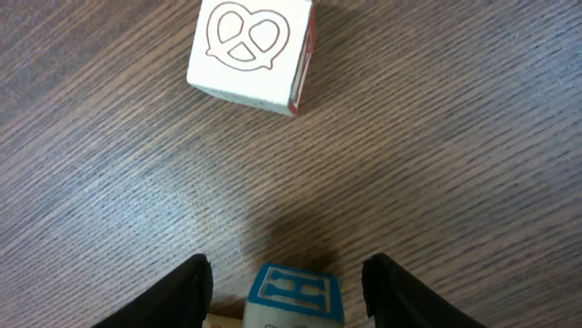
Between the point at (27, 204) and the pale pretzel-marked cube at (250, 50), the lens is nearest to the pale pretzel-marked cube at (250, 50).
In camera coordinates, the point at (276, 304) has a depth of 3.5 in.
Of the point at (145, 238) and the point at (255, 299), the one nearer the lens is the point at (255, 299).
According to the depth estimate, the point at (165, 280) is 2.9 in from the camera.
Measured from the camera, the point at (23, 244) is 5.1 in away.
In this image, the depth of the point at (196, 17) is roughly 4.5 in.
